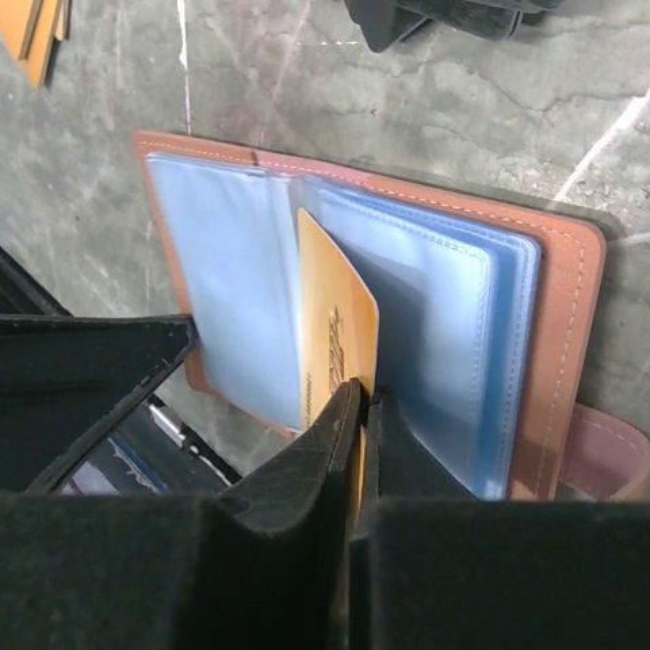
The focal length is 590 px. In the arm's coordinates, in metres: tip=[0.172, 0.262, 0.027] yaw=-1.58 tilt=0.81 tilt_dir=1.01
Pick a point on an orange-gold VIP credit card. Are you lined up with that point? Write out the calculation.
Orange-gold VIP credit card: pixel (339, 304)
Going straight down, the gripper lands at: (415, 367)
Error right in the image ≈ -0.013 m
Error up in the image ≈ 0.021 m
Image right, in the arm's axes = (cos(yaw), sin(yaw)) = (cos(-1.58), sin(-1.58)) = (-0.009, -1.000)
Image up, in the arm's axes = (-sin(yaw), cos(yaw)) = (1.000, -0.009)
Move = error right × image right + error up × image up = -0.013 × (-0.009, -1.000) + 0.021 × (1.000, -0.009) = (0.021, 0.013) m
Goal = tip + move = (0.172, 0.262) + (0.021, 0.013) = (0.193, 0.275) m
Length of the move = √(0.021² + 0.013²) = 0.025 m
Lined up (within 0.02 m)? 0.025 ≥ 0.02, so no
